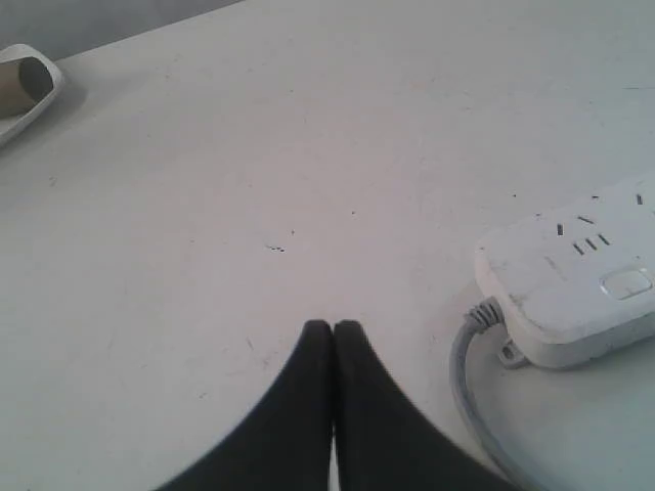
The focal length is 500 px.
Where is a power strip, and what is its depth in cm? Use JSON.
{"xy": [573, 293], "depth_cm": 20.2}
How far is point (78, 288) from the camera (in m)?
0.333
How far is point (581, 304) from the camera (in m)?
0.200
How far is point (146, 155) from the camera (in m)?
0.437
